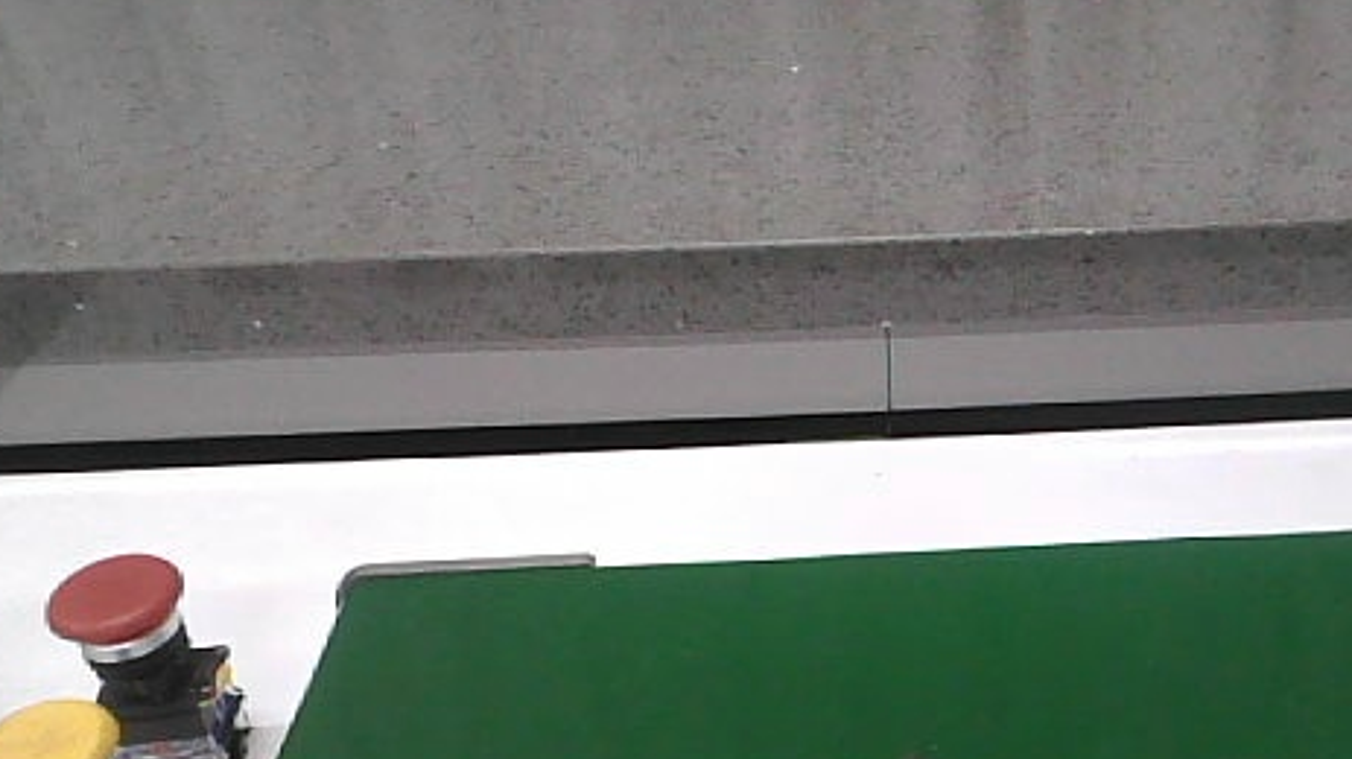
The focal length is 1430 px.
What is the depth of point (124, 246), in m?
0.57
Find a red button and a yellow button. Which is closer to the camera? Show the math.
Red button: pixel (115, 599), depth ≈ 43.4 cm
Yellow button: pixel (45, 757), depth ≈ 38.2 cm
Depths: 38.2 < 43.4
Closer: yellow button
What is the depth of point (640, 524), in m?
0.58
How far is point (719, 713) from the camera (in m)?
0.40
